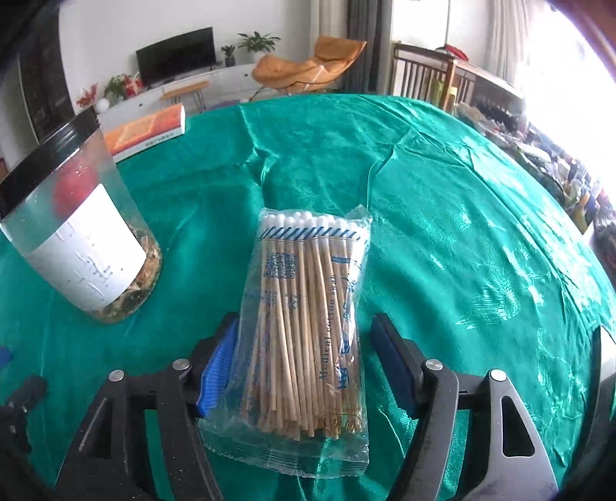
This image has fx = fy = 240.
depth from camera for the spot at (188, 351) about 10.9 cm
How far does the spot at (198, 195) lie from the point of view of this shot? about 18.8 cm
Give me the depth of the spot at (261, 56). about 180.6 cm
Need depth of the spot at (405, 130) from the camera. about 28.4 cm
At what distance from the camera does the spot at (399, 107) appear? about 36.6 cm
